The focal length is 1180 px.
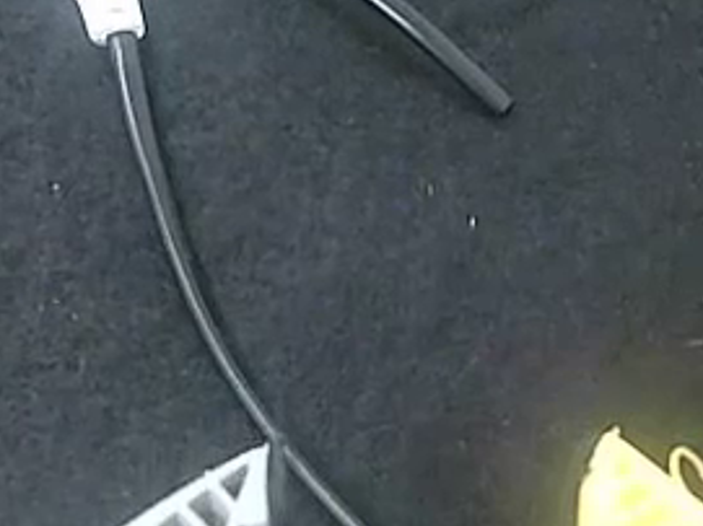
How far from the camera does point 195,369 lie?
18.3cm

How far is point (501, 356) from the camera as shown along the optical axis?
0.192m

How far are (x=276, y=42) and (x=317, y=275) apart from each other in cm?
4.5

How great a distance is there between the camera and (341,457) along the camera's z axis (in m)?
0.181

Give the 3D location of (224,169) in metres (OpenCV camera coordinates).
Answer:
(-0.021, -0.016, 0.199)

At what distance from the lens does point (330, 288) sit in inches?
7.59

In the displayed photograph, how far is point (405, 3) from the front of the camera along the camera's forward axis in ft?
0.694

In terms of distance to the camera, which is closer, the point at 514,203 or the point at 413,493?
the point at 413,493

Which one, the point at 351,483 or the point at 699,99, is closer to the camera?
the point at 351,483

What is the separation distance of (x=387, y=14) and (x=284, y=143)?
0.031m

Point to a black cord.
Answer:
(216,330)

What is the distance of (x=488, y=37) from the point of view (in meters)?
0.219

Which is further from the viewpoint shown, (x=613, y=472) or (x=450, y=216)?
(x=450, y=216)

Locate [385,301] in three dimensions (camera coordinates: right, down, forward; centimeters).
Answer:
(0.6, 0.6, 19.3)

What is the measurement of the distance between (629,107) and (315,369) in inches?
3.10

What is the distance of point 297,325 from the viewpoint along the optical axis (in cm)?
18.9

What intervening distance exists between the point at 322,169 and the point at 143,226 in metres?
0.032

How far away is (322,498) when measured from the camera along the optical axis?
176 mm
